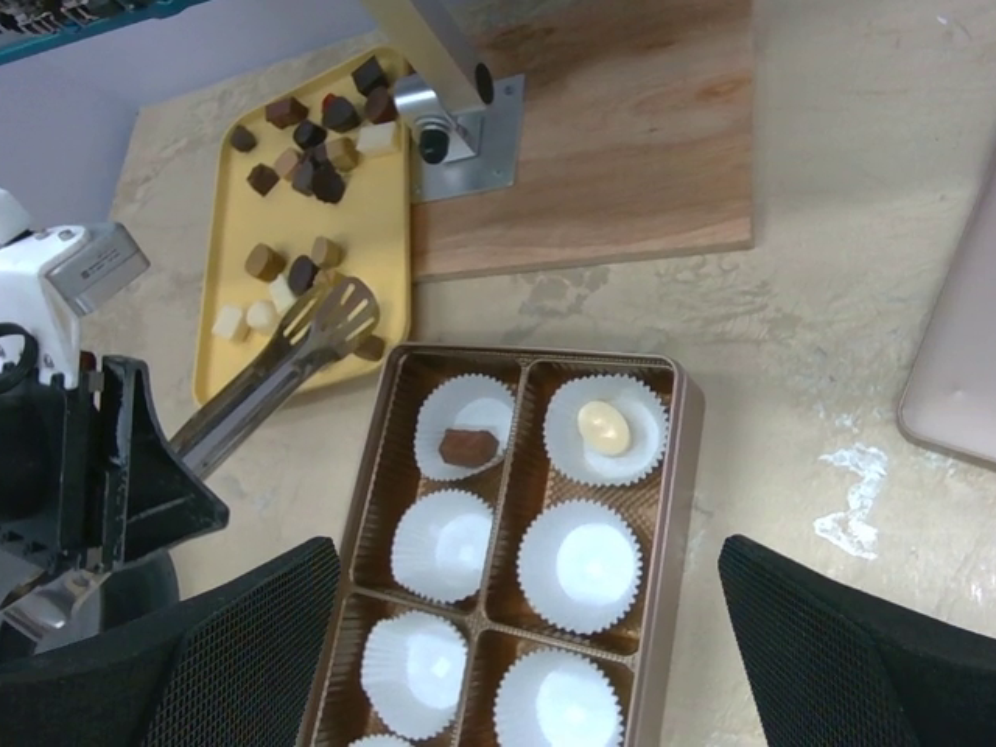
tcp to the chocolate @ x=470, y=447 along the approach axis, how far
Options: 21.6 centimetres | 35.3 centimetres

21.6 centimetres

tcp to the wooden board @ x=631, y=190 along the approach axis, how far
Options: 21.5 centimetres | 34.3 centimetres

34.3 centimetres

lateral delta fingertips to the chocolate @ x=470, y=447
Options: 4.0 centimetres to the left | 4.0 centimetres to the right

4.0 centimetres to the left

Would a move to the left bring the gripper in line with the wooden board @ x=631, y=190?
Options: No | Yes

No

